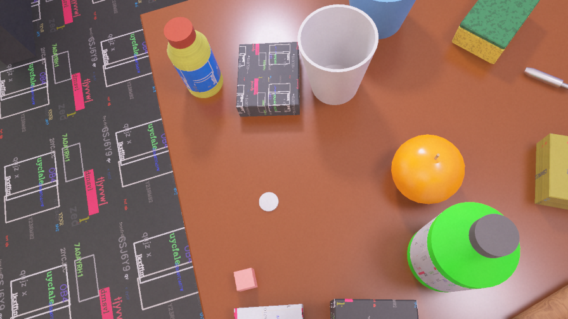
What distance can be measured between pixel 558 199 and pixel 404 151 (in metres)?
0.159

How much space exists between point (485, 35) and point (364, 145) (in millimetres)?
184

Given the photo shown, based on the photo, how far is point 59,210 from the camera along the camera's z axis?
120.8 centimetres

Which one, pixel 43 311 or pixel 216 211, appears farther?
pixel 43 311

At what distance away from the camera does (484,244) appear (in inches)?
11.32

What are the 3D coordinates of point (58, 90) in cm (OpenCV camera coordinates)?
(-74.1, -22.8, 135.2)

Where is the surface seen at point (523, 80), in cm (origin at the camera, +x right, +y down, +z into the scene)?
(28.1, -9.3, 48.2)

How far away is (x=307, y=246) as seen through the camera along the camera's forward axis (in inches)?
17.25

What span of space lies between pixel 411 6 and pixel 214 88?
0.811 feet

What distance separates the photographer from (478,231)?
29.1 centimetres

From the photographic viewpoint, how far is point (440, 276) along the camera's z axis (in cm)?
34.2

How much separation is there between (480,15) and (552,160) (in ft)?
0.600

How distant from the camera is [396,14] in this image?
46.2 cm

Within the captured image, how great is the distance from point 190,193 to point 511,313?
353mm

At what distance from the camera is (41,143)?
1289 millimetres

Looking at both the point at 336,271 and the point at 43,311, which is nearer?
the point at 336,271

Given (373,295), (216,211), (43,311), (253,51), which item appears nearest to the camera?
(373,295)

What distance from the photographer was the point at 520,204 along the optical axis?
434 mm

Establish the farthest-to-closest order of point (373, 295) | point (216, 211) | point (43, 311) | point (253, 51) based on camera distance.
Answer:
point (43, 311) > point (253, 51) > point (216, 211) > point (373, 295)

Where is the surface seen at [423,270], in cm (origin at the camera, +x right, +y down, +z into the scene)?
(12.8, 10.3, 37.9)

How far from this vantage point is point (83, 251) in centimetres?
116.0

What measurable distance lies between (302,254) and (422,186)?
5.58 inches
